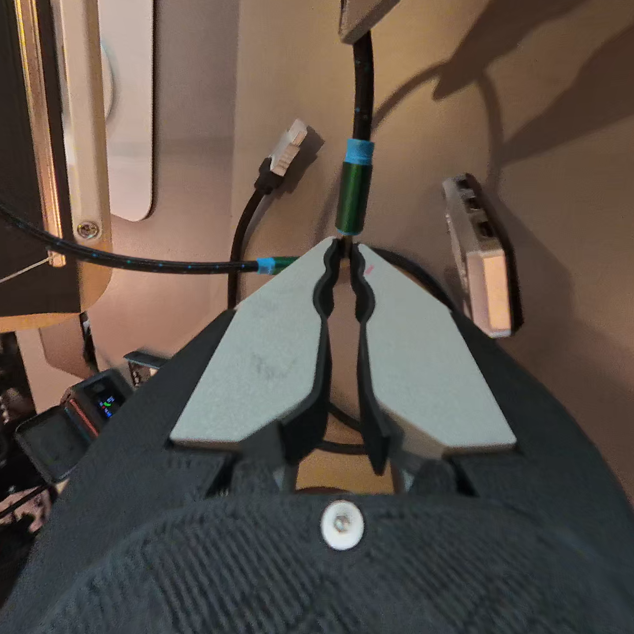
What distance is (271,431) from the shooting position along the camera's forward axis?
7.0 centimetres

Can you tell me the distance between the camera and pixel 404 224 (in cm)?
22.7

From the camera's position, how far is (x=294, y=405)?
0.074 m

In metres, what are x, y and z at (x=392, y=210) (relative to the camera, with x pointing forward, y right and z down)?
(0.228, 0.051, -0.072)

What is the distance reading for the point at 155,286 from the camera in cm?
37.0

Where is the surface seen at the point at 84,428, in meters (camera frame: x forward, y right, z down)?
(0.426, -0.250, 0.116)

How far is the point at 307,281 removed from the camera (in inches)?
4.21

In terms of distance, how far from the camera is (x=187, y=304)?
14.06 inches

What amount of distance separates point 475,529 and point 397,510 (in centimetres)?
1.1

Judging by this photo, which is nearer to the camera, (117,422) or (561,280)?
(117,422)

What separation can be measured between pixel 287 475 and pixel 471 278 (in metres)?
0.093

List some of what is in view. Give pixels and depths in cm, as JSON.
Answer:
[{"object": "green HDMI plug", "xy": [353, 195], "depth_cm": 11.9}, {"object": "silver switch", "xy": [479, 253], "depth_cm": 12.2}, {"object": "pale connector", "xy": [288, 146], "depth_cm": 22.7}]

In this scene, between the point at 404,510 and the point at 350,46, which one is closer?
the point at 404,510

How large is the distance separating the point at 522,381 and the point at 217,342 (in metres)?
0.070

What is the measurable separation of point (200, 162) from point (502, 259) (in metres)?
0.259

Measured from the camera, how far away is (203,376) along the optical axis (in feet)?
0.265

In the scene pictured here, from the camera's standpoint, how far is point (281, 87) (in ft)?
0.768

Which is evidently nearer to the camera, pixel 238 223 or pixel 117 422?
pixel 117 422
